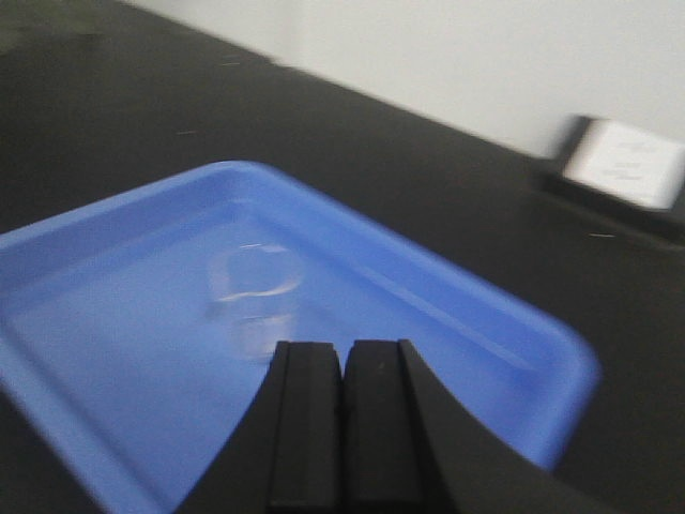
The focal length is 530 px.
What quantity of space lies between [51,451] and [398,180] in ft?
1.283

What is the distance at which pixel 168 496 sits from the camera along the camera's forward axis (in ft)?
0.821

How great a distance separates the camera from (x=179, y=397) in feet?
0.962

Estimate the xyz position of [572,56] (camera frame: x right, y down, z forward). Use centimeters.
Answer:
(25.3, -20.3, 58.9)

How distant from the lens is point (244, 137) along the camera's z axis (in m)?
0.582

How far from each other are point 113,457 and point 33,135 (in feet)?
1.257

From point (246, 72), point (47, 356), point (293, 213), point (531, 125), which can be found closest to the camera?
point (47, 356)

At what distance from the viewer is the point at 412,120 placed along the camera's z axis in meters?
0.694

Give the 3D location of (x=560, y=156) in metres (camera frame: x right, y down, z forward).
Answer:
(0.233, -0.089, 0.570)

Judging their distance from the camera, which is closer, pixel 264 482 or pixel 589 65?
pixel 264 482

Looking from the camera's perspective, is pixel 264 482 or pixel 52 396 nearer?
pixel 264 482

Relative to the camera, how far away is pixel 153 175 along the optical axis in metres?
0.489

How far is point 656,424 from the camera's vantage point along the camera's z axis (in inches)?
13.01

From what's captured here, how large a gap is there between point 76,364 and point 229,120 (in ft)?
1.230

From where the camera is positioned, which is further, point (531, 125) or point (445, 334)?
point (531, 125)

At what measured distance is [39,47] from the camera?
2.371 feet

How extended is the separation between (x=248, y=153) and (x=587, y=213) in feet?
1.157

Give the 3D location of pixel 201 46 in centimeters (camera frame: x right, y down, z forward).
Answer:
(-21.7, -29.8, 82.1)

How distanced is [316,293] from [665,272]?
322 millimetres

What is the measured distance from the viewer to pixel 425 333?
0.361 meters

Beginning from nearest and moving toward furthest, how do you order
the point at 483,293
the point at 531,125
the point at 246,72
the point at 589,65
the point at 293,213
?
the point at 483,293
the point at 293,213
the point at 589,65
the point at 531,125
the point at 246,72

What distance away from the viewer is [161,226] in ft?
1.373

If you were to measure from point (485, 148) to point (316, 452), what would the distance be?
620 millimetres
